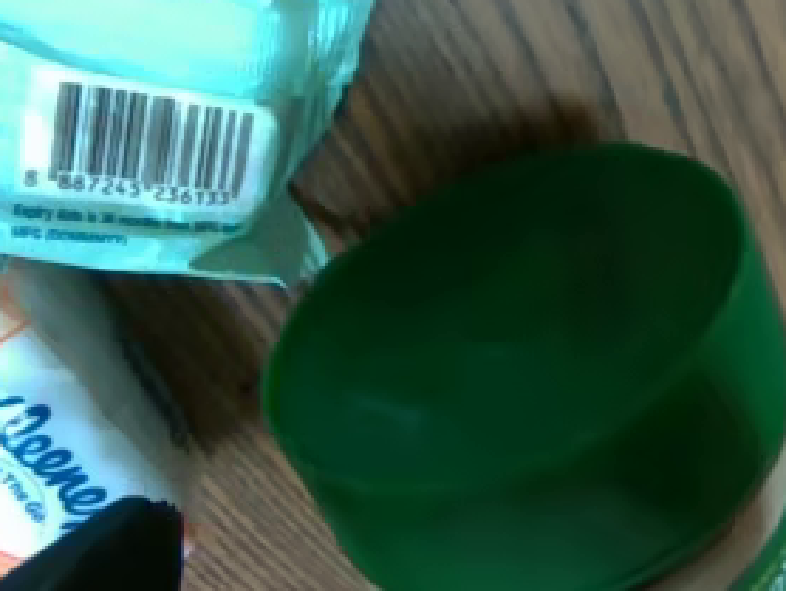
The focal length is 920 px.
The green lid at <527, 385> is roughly 6.0 centimetres across.
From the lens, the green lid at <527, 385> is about 10.6 centimetres away.
